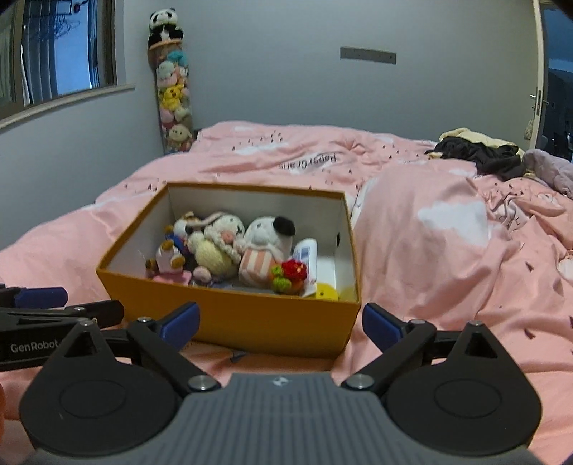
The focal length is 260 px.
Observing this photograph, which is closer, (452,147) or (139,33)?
(452,147)

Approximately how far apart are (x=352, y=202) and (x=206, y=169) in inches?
16.73

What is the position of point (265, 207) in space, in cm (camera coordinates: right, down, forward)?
(-2.3, -5.4, 42.5)

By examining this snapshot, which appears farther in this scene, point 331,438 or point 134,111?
point 134,111

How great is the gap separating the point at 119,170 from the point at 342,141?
4.888 feet

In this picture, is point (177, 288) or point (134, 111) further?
point (134, 111)

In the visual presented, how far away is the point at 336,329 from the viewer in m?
0.253

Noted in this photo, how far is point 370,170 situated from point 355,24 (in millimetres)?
1573

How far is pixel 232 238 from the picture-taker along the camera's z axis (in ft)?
1.210

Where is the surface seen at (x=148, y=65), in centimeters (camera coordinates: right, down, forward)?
(-105.6, -140.6, 159.7)

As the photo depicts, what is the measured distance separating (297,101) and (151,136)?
118.5 cm

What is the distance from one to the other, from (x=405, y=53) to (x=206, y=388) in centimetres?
224.9

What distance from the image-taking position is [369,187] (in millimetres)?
486

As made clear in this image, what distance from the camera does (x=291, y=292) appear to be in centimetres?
34.4

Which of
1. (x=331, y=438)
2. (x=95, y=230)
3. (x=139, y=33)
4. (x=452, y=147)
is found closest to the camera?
(x=331, y=438)

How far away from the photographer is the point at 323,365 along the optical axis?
0.277 metres

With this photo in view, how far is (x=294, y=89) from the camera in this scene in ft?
5.889

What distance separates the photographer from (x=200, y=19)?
1.536 meters

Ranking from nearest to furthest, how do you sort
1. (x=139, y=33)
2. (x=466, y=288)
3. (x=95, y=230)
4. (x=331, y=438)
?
(x=331, y=438) → (x=466, y=288) → (x=95, y=230) → (x=139, y=33)

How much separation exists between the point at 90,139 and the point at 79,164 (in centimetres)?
17.5

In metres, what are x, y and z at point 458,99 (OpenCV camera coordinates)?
(1.426, -1.128, 1.549)

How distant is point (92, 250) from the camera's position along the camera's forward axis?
32.7 cm

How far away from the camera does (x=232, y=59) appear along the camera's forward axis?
171.8 centimetres
